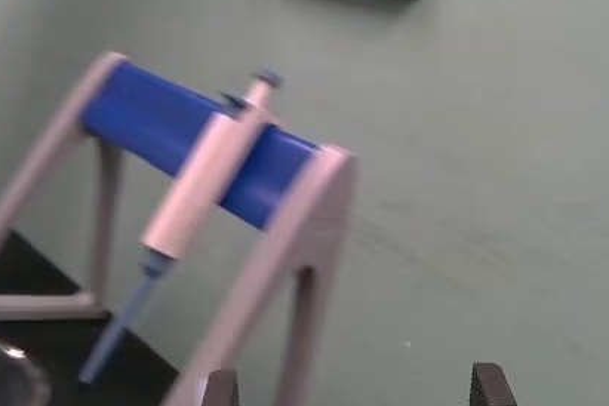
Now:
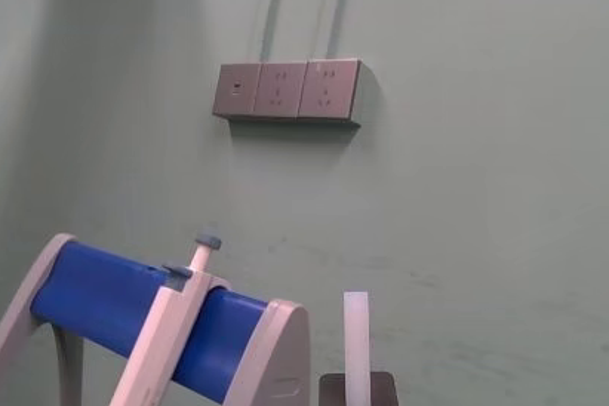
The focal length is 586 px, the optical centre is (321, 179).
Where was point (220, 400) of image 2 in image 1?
[260, 228]
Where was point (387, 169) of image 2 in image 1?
[437, 48]
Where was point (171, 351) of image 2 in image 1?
[222, 176]
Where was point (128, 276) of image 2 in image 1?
[179, 102]
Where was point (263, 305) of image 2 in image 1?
[313, 148]
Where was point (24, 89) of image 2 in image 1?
out of view
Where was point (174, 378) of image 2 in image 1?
[220, 201]
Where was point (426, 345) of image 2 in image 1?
[441, 224]
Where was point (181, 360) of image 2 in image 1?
[232, 185]
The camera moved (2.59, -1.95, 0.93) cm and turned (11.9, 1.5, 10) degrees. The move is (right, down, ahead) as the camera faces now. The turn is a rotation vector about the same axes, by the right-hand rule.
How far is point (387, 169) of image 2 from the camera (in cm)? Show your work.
Same point in image 1: (437, 48)
Lens distortion: small
Without the rotation = (437, 48) rotated by (-11.9, -1.5, -10) degrees = (405, 155)
Shift in x = 405 − 387 = 18 px
Pixels from centre = 405 − 321 = 84 px
Depth = (focal length × move right − pixels from centre × move ahead) ÷ shift = (586 × 2.59 − 84 × 0.93) ÷ 18 = (1517.74 − 78.12) ÷ 18 = 1439.62 ÷ 18 = 80.0 cm
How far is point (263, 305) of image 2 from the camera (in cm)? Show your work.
Same point in image 1: (313, 148)
Lens distortion: small
Without the rotation = (313, 148) rotated by (-11.9, -1.5, -10) degrees = (303, 273)
Shift in x = 303 − 263 = 40 px
Pixels from centre = 303 − 321 = -18 px
Depth = (focal length × move right − pixels from centre × move ahead) ÷ shift = (586 × 2.59 − (-18) × 0.93) ÷ 40 = (1517.74 − (-16.74)) ÷ 40 = 1534.48 ÷ 40 = 38.4 cm
